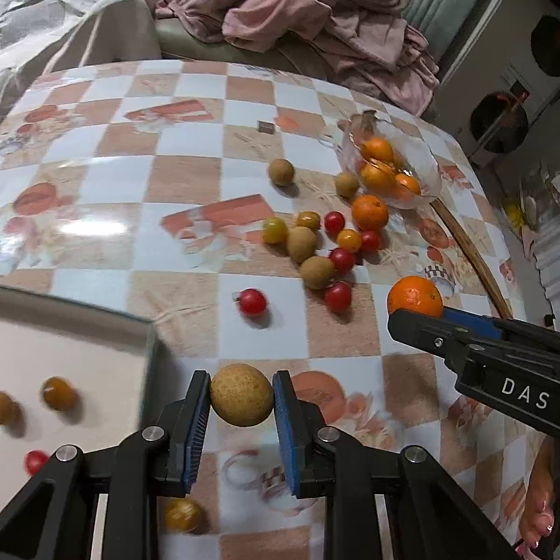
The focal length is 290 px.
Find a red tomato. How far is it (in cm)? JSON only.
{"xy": [338, 294], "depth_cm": 20.4}
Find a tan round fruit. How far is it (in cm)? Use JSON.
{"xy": [240, 389], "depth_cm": 10.8}
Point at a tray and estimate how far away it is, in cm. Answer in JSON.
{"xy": [14, 347], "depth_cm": 16.5}
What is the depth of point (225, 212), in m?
0.234
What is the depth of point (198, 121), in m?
0.273
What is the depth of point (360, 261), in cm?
24.1
